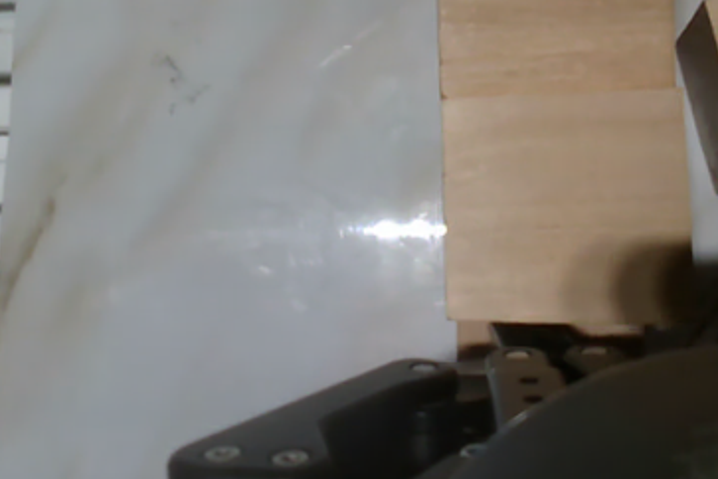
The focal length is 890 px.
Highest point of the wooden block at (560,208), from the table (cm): 10
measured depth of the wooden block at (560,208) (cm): 19
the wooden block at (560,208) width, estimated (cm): 5
